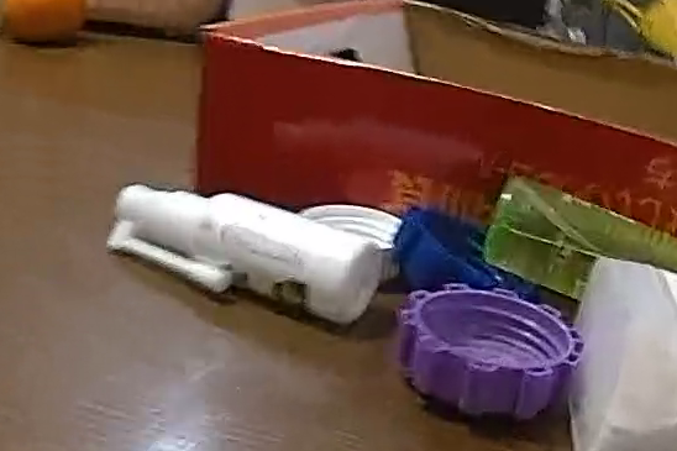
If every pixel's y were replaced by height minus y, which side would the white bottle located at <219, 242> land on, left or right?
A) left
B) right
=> A) left
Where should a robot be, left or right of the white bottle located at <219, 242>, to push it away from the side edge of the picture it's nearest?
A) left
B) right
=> A) left
